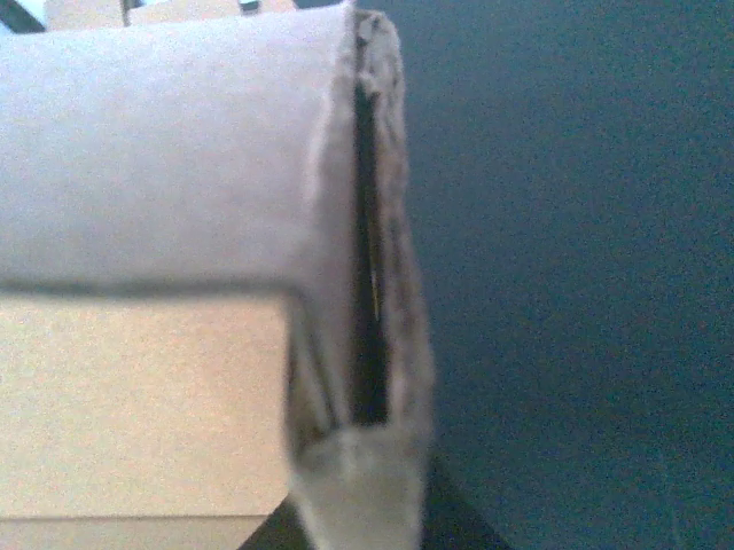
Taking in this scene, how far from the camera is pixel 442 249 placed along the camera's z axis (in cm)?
27.2

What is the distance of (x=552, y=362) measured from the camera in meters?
0.219

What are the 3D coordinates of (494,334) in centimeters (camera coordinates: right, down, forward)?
(7.0, 3.0, 23.7)

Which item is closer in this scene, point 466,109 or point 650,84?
point 650,84

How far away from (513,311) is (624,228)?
0.073m

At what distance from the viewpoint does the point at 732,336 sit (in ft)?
0.637

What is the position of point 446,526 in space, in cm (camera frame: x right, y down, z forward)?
(1.0, 2.9, 5.2)

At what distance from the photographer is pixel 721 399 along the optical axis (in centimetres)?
18.6

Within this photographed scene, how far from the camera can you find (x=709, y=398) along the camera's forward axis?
0.617 feet

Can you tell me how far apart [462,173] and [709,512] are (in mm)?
209

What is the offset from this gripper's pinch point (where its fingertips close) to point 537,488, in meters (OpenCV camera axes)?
(0.075, 0.061, 0.103)

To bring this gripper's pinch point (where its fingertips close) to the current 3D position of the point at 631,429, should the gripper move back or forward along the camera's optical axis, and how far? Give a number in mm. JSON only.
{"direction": "forward", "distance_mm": 99}

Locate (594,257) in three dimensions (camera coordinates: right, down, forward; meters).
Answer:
(0.121, -0.010, 0.233)

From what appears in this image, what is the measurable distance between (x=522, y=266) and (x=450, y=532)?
0.214m

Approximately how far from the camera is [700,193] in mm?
227

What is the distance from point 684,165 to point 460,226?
0.121m

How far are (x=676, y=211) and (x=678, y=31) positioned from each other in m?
0.131

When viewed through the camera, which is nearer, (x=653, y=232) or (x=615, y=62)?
(x=653, y=232)

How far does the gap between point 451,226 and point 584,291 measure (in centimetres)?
8.5

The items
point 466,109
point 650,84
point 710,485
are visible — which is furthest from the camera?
point 466,109

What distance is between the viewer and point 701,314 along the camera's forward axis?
0.665 feet

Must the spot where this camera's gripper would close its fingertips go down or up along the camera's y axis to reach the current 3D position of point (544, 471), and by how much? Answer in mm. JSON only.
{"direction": "down", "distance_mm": 55}

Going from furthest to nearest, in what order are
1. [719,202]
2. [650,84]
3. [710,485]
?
[650,84] → [719,202] → [710,485]

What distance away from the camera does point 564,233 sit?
0.807 feet

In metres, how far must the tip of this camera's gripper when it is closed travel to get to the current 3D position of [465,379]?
0.147

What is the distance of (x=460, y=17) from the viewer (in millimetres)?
358

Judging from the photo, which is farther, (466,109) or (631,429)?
(466,109)
